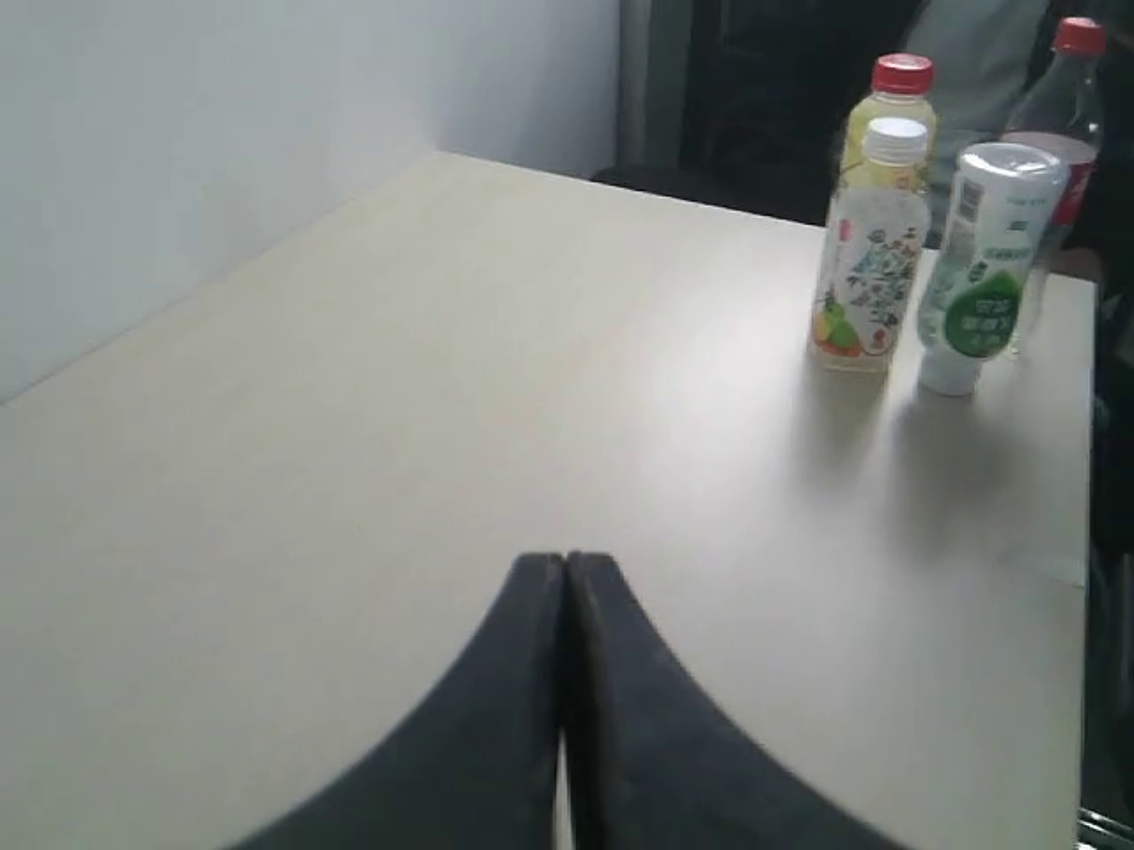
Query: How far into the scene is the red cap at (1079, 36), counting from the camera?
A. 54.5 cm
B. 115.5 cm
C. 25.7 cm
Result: A
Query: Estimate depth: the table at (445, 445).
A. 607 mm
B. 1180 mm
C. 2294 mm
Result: A
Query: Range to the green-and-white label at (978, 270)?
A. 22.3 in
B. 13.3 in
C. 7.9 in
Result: A
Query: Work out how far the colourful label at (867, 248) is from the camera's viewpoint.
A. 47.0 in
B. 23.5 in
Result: B
